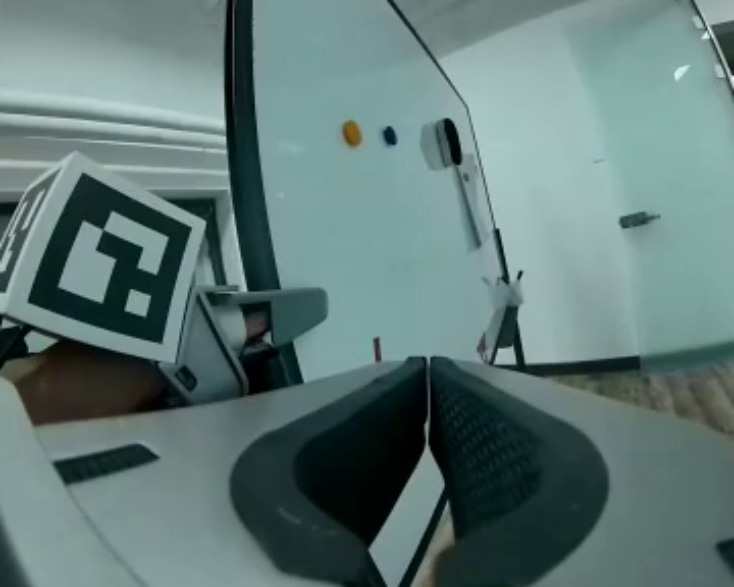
The surface at <547, 137> appears at a camera distance of 5.1ft.
The surface at <702, 184> has a depth from the camera of 3.4ft.
Along the optical axis, the surface at <565, 361> lies beyond the surface at <669, 270> by 2.0ft.
The surface at <547, 137> lies at a distance from the surface at <669, 270> of about 3.7ft.
The vector from the surface at <702, 184> to the surface at <618, 56> has a length of 3.1ft.
The 3D distance between the surface at <706, 143> and the surface at <160, 76> comes to 11.6ft.
Of the surface at <160, 76> and the surface at <706, 143>, the more distant from the viewpoint is the surface at <160, 76>.
